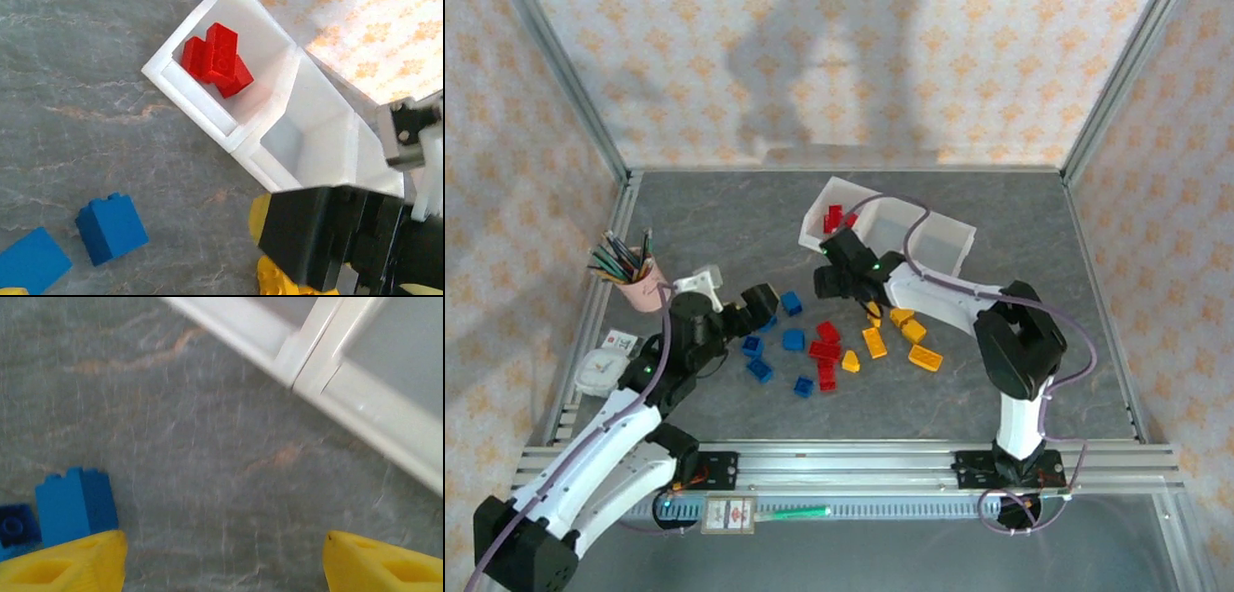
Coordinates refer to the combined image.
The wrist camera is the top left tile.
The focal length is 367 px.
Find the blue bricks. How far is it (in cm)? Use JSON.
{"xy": [112, 227], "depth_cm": 25.2}
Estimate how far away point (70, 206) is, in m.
0.272
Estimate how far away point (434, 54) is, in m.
0.724
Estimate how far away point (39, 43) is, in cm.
31.1
